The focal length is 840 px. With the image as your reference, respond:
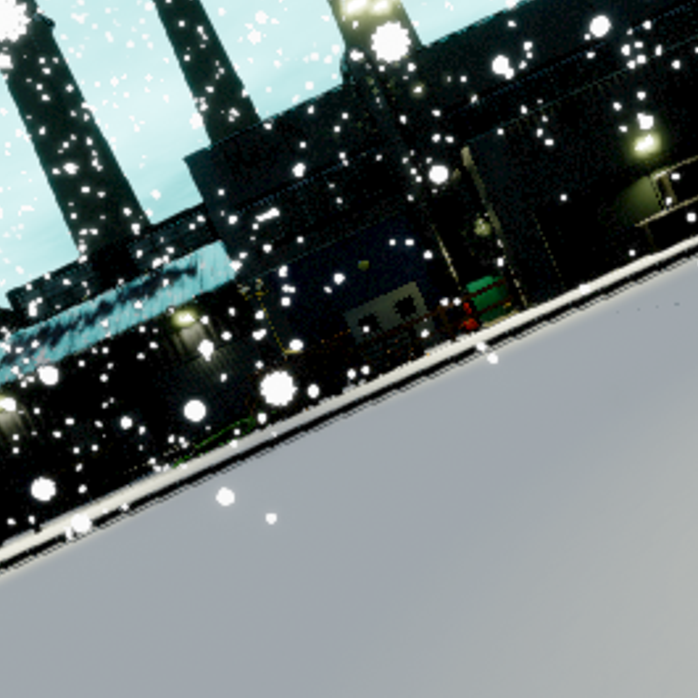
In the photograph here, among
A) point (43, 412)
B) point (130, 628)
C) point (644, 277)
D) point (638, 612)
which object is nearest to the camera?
point (638, 612)

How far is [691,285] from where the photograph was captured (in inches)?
557

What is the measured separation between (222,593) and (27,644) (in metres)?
3.13

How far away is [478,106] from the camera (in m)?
32.5

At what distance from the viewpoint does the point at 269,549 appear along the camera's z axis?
26.0 ft

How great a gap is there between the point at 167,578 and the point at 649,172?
20.2 m

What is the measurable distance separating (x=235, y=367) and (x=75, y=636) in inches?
1263

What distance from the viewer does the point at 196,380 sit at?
39908 mm

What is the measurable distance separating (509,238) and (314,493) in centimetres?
1568

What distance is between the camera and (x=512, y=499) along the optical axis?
5709mm

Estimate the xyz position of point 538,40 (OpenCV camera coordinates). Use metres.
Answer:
(7.06, -11.21, 32.35)

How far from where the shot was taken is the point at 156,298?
117 ft

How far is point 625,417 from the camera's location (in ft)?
21.8

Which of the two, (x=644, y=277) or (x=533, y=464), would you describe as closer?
(x=533, y=464)

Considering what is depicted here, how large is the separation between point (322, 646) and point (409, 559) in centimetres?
110

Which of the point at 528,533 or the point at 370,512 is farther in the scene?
the point at 370,512

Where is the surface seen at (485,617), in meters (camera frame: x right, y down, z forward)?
(0.65, 1.27, 3.84)

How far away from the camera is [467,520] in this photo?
18.7 feet

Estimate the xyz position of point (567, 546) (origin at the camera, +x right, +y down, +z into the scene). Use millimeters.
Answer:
(1150, 1049, 4306)

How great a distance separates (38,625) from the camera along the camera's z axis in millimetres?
9630

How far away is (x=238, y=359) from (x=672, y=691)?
37883 mm

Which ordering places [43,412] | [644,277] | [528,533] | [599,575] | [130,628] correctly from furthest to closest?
[43,412], [644,277], [130,628], [528,533], [599,575]

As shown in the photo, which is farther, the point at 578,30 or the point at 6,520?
the point at 6,520
